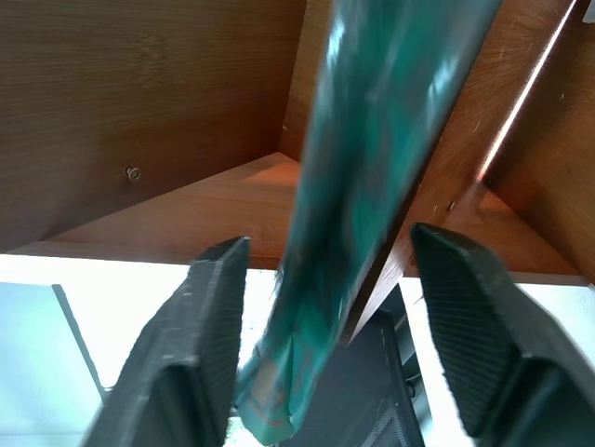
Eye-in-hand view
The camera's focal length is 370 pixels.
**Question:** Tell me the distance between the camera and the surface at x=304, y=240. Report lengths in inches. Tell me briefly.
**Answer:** About 3.6 inches from the camera.

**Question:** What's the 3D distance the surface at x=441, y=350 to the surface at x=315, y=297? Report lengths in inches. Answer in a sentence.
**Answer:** I get 1.4 inches.

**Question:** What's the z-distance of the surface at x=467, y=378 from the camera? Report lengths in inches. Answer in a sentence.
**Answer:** The depth is 2.9 inches.

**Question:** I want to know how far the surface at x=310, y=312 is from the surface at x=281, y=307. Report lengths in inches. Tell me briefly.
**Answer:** Roughly 0.3 inches.

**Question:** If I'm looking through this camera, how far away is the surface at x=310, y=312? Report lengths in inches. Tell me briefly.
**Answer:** Roughly 4.2 inches from the viewpoint.

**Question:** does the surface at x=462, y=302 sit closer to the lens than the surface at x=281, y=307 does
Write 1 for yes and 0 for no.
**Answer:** 1

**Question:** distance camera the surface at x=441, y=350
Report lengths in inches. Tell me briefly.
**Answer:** About 3.4 inches from the camera.

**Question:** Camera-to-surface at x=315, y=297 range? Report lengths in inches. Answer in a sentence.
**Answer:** The depth is 4.1 inches.

